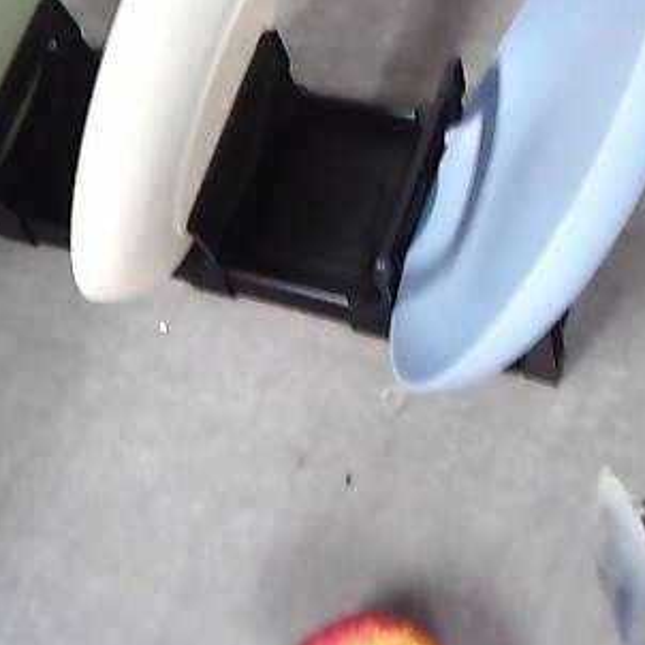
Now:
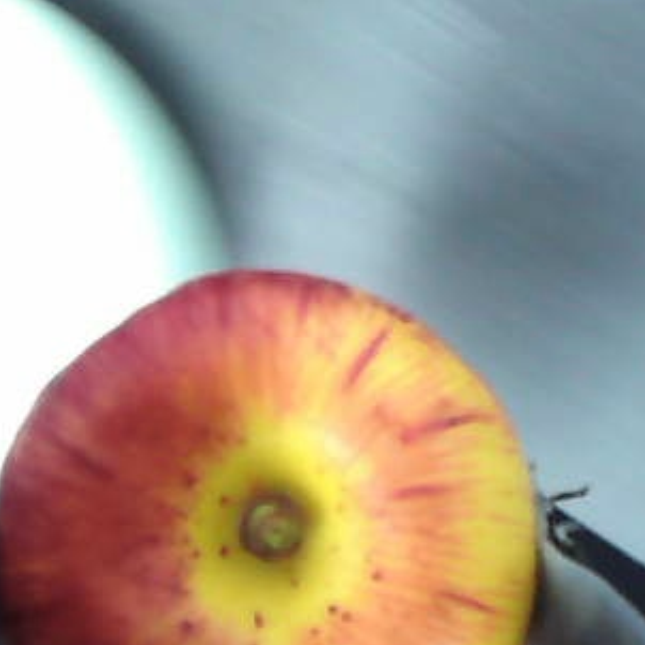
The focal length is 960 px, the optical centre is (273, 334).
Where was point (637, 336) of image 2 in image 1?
[480, 572]
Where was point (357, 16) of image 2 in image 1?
[328, 376]
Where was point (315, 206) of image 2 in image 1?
[298, 482]
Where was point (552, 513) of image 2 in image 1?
on the gripper
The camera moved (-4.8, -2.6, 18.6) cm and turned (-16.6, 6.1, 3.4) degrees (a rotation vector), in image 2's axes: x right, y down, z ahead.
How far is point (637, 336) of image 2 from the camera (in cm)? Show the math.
Match in image 1: (480, 572)
Lens distortion: small
With the camera's turn undone = (480, 572) rotated by (16.6, -6.1, -3.4) degrees = (375, 278)
Disparity in x = 375 − 637 = -262 px
Pixels from centre = 375 − 273 = 102 px
Depth = (focal length × move right − pixels from centre × move ahead) ÷ disparity = (960 × (-4.8) − 102 × 18.6) ÷ (-262) = (-4608 − 1897.2) ÷ (-262) = -6505.2 ÷ (-262) = 24.8 cm
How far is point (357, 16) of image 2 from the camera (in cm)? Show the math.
Match in image 1: (328, 376)
Lens distortion: small
With the camera's turn undone = (328, 376) rotated by (16.6, -6.1, -3.4) degrees = (219, 93)
Disparity in x = 219 − 357 = -138 px
Pixels from centre = 219 − 273 = -54 px
Depth = (focal length × move right − pixels from centre × move ahead) ÷ disparity = (960 × (-4.8) − (-54) × 18.6) ÷ (-138) = (-4608 − (-1004.4)) ÷ (-138) = -3603.6 ÷ (-138) = 26.1 cm
